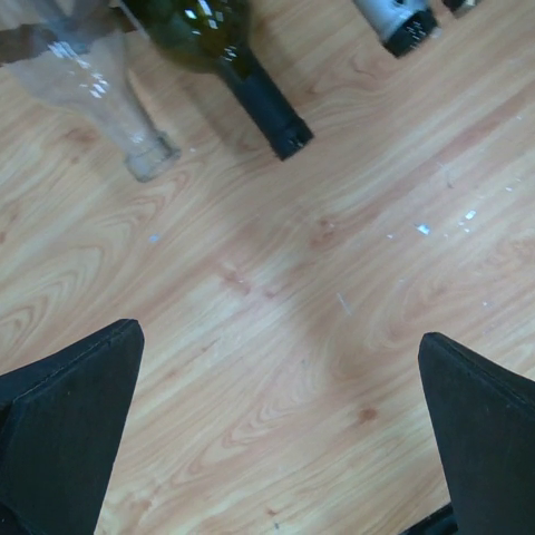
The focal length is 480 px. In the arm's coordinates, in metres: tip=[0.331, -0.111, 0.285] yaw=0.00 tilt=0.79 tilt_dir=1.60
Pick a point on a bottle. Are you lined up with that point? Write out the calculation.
Bottle: at (57, 45)
Where the gripper would land if lowered straight down: (292, 266)
Gap right in the image ≈ -0.121 m
Gap up in the image ≈ 0.125 m
Image right, in the arm's axes = (cos(yaw), sin(yaw)) = (cos(0.00), sin(0.00)) = (1.000, 0.000)
Image up, in the arm's axes = (-sin(yaw), cos(yaw)) = (0.000, 1.000)
Move = gap right × image right + gap up × image up = -0.121 × (1.000, 0.000) + 0.125 × (0.000, 1.000) = (-0.121, 0.125) m
Target = tip + move = (0.331, -0.111) + (-0.121, 0.125) = (0.210, 0.014) m
Length of the move = √((-0.121)² + 0.125²) = 0.174 m
Lined up (within 0.02 m)? 0.174 ≥ 0.02, so no
